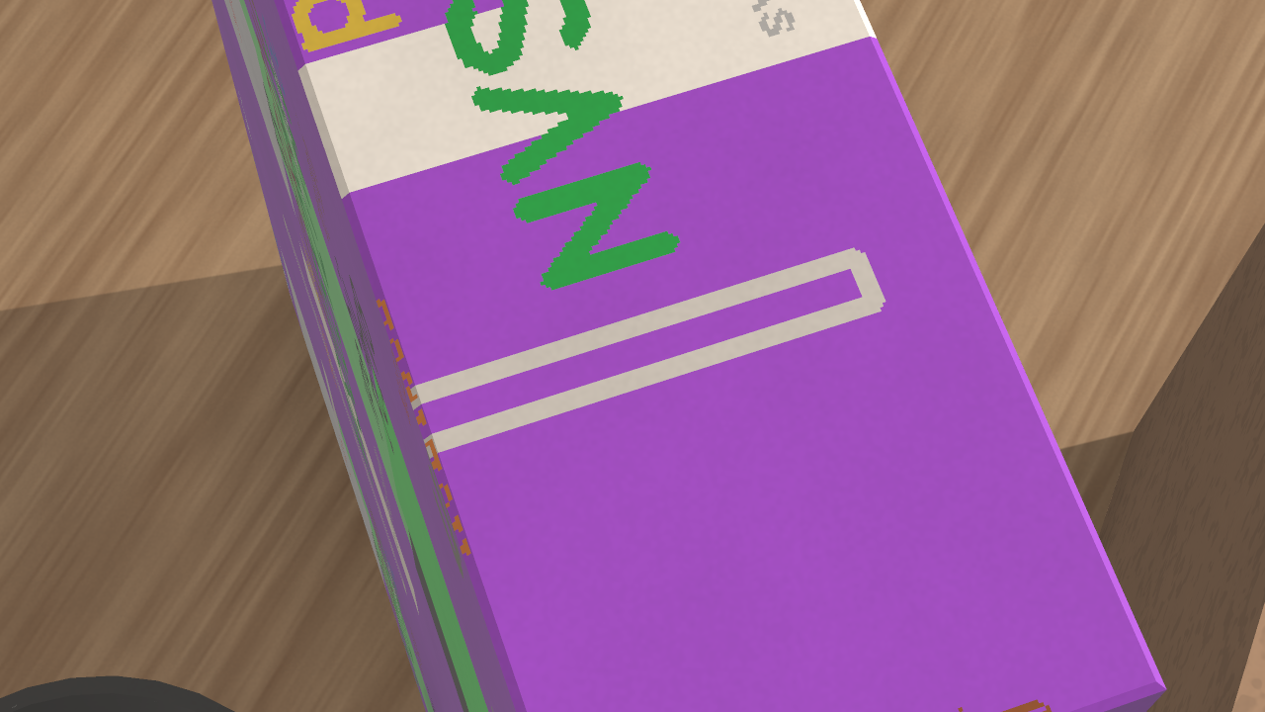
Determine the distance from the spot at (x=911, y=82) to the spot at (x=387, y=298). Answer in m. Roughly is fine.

0.37

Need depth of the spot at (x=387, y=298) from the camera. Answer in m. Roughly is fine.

0.21

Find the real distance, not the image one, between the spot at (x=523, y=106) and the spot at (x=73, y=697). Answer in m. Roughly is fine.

0.21

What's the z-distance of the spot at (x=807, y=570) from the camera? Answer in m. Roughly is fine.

0.20

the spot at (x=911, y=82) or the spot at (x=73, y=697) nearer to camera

spot at (x=73, y=697)

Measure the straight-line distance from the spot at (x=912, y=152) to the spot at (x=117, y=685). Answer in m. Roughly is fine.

0.22

